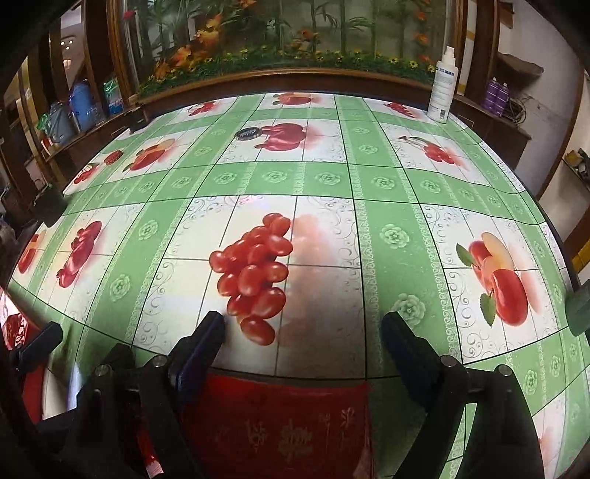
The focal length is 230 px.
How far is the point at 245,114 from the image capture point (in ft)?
1.078

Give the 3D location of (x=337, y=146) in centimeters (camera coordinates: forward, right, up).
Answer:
(24.0, 4.3, 12.3)

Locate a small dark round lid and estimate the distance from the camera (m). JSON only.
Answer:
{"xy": [247, 133], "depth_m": 0.266}

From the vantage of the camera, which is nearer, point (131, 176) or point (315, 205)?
point (315, 205)

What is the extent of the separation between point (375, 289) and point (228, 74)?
1.209 m

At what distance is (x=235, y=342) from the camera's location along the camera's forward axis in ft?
0.371

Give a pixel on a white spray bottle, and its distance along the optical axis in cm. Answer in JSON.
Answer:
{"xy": [444, 85], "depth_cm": 27.6}

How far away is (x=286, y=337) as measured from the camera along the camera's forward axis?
115mm

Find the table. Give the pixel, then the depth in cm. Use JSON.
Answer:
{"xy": [368, 258], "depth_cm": 14.6}

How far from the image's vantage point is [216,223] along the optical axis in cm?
16.7

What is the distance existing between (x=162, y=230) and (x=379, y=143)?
258 mm

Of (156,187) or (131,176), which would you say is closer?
(156,187)

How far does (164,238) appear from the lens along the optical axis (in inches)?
6.28

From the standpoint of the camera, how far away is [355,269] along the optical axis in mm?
141

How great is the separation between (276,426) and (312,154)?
23.7cm

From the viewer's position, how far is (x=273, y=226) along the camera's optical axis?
0.164 m

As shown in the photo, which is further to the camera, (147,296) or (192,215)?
(192,215)

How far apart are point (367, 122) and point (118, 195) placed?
361 millimetres

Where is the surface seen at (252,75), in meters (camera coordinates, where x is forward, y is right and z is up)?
(0.801, -0.223, 0.828)

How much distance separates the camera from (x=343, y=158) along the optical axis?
224mm
